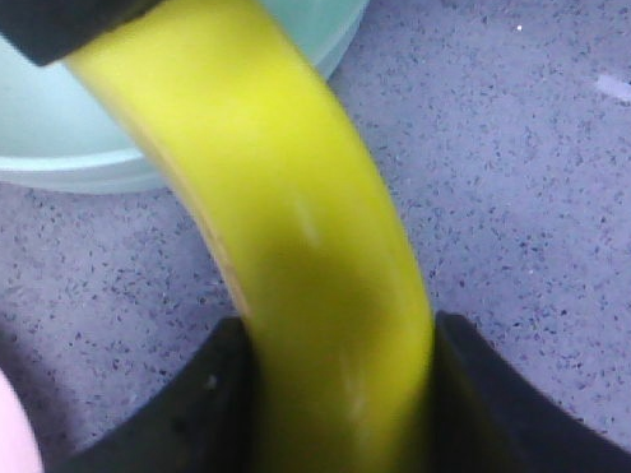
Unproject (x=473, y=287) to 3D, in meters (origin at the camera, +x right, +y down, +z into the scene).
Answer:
(0.064, 0.021, 0.254)

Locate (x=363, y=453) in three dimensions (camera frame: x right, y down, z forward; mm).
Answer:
(7, 32, 93)

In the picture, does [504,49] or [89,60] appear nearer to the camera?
[89,60]

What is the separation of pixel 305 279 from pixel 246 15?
4.1 cm

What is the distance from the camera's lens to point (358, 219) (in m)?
0.096

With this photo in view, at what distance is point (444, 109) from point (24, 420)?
0.203m

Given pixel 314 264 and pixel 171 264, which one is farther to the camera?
pixel 171 264

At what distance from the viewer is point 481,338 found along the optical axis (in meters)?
0.102

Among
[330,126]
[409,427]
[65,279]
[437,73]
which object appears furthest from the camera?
[437,73]

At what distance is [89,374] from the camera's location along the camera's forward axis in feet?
0.799

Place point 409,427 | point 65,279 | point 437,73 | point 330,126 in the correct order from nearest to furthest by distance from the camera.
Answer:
point 409,427
point 330,126
point 65,279
point 437,73

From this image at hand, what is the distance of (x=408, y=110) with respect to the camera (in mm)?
279

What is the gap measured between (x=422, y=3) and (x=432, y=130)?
69 mm

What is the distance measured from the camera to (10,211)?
26.3 centimetres

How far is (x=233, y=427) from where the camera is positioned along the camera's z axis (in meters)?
0.089

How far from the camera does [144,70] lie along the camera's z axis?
3.66 inches

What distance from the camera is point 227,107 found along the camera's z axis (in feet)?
0.304

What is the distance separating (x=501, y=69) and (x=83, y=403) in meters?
0.225

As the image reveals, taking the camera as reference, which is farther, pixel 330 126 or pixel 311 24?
pixel 311 24

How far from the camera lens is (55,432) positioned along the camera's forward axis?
0.237m

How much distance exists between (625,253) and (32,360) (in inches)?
9.39

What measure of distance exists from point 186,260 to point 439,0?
17.1 centimetres

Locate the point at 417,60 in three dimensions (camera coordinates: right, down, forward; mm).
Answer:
(47, -81, 287)
